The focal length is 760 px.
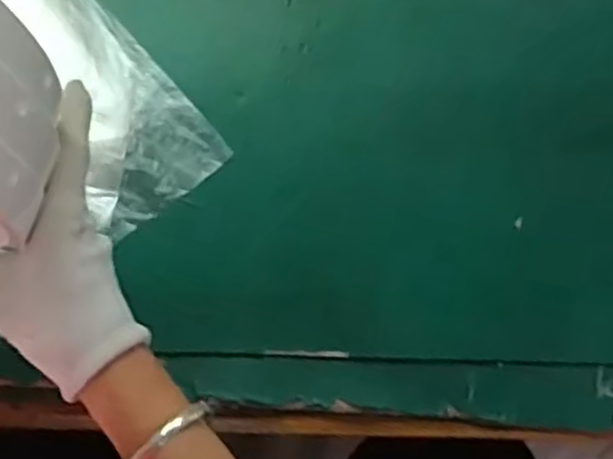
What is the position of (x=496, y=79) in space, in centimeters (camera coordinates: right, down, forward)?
(13.3, -11.0, 57.4)

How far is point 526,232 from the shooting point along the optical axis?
547mm

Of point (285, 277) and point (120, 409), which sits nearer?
point (120, 409)

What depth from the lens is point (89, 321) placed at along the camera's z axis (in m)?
0.350

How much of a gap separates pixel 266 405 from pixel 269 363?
0.083ft

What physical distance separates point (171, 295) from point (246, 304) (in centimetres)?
5.0

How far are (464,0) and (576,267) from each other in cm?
20.9

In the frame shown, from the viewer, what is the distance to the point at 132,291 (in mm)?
489

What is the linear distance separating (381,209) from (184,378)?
174 millimetres

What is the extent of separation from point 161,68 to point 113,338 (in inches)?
9.65

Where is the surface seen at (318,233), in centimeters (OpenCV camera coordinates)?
(0.6, 0.2, 52.8)

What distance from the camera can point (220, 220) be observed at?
520mm

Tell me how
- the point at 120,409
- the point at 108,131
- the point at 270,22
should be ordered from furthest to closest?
the point at 270,22 → the point at 108,131 → the point at 120,409

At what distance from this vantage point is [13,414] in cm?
47.5

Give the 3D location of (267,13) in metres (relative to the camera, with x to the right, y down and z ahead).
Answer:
(-0.029, -0.161, 0.555)

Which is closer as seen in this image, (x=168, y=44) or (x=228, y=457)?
(x=228, y=457)

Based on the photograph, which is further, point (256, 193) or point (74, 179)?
point (256, 193)

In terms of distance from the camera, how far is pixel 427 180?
55.3cm

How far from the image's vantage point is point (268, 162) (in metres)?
0.535

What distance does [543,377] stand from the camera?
0.538m

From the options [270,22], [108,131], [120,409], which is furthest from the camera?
[270,22]

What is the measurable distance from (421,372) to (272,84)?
21.6 cm

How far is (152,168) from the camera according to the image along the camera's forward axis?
20.04 inches
